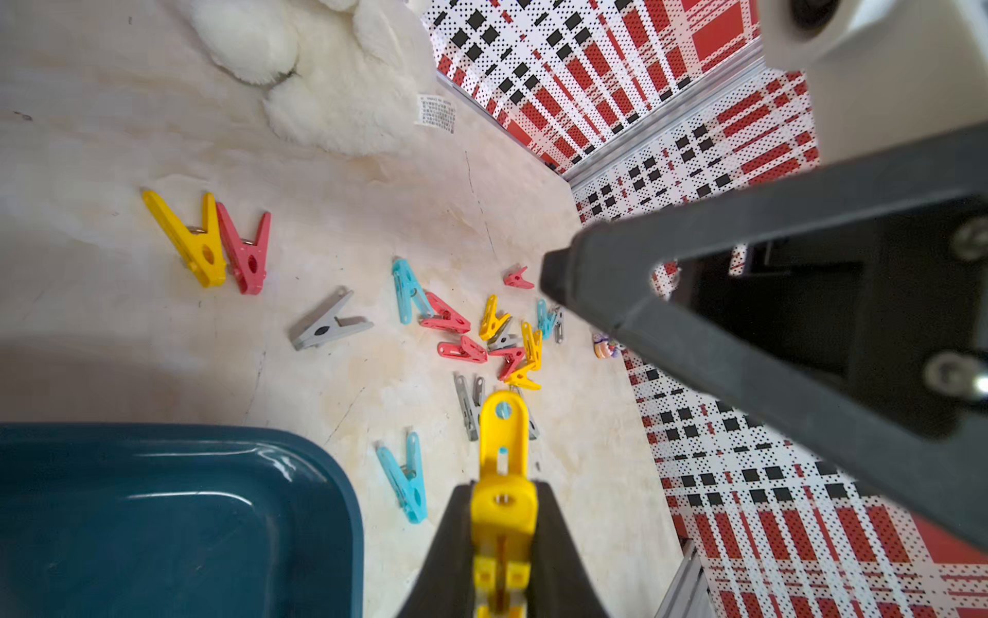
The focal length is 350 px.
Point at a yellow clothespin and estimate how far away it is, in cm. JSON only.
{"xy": [506, 498], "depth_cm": 8.2}
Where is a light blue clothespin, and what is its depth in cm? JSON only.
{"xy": [406, 479], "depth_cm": 24.3}
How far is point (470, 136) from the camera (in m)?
0.507
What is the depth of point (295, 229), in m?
0.252
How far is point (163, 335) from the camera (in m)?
0.179
